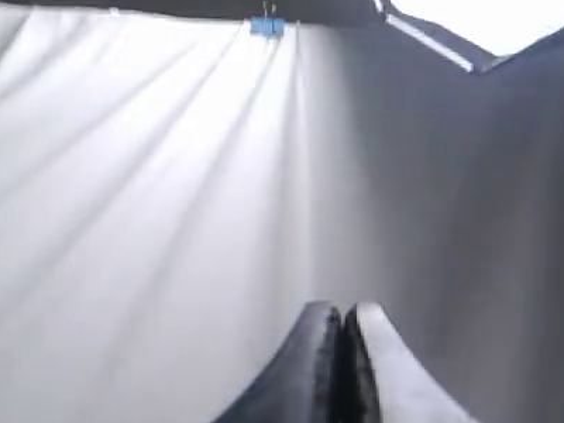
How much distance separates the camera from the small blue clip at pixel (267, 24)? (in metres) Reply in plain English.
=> The depth of the small blue clip at pixel (267, 24) is 1.090 m.
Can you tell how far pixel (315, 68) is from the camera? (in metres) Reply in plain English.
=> Seen from the camera, pixel (315, 68) lies at a depth of 1.057 m.
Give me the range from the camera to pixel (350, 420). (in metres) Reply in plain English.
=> In this image, the depth of pixel (350, 420) is roughly 0.099 m.
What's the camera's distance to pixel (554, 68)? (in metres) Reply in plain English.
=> The camera sees pixel (554, 68) at a depth of 1.018 m.
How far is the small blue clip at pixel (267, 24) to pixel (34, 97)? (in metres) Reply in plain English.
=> The 3D distance between the small blue clip at pixel (267, 24) and pixel (34, 97) comes to 0.359 m.
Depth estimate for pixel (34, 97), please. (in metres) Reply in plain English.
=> The camera sees pixel (34, 97) at a depth of 1.009 m.
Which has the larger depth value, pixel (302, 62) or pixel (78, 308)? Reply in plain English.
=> Of pixel (302, 62) and pixel (78, 308), the one sitting further away is pixel (302, 62).
